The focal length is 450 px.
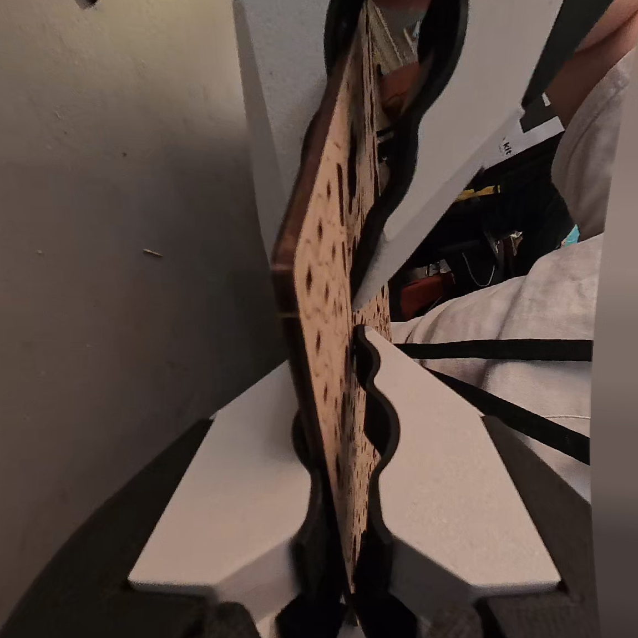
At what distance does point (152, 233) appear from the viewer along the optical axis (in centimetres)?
14.4

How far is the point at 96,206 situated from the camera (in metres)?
0.13

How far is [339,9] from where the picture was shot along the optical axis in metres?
0.11

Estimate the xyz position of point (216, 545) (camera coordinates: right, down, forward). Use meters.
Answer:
(-0.016, 0.036, 0.067)

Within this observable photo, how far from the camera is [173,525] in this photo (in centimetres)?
7.1

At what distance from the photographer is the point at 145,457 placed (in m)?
0.12

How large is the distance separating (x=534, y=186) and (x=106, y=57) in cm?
169.6

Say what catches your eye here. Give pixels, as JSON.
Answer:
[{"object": "thin wooden sheet", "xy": [328, 330]}]

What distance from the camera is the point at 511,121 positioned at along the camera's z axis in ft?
0.36

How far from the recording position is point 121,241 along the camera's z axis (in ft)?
0.44

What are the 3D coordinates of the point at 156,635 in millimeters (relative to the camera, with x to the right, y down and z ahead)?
(-21, 42, 56)

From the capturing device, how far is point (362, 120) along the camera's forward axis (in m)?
0.14
